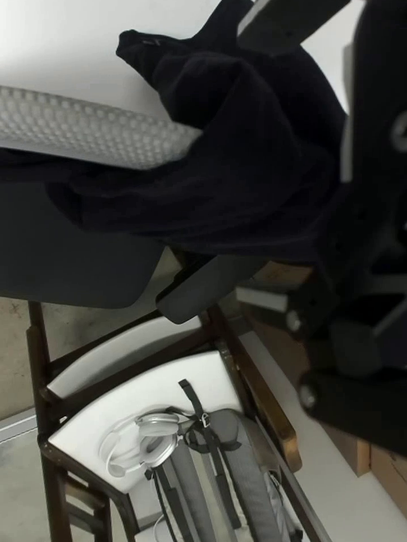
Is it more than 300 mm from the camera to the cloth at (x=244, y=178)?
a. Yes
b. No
b. No
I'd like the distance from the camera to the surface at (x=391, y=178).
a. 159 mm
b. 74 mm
b. 74 mm
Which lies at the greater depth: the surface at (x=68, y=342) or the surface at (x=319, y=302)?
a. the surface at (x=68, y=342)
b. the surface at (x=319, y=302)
a. the surface at (x=68, y=342)
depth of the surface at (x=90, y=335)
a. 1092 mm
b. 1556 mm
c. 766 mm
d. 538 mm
b. 1556 mm
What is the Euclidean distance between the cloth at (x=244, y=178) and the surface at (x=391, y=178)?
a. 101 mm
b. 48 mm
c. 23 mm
a. 101 mm
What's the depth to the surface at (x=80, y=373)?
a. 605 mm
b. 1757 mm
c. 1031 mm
c. 1031 mm
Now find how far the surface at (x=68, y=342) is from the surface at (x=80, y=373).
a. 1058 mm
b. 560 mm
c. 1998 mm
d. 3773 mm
b. 560 mm
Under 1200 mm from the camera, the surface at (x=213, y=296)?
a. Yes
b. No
a. Yes
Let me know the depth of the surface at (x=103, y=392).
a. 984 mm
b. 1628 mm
a. 984 mm
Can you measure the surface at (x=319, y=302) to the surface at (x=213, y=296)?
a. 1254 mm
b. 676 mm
b. 676 mm
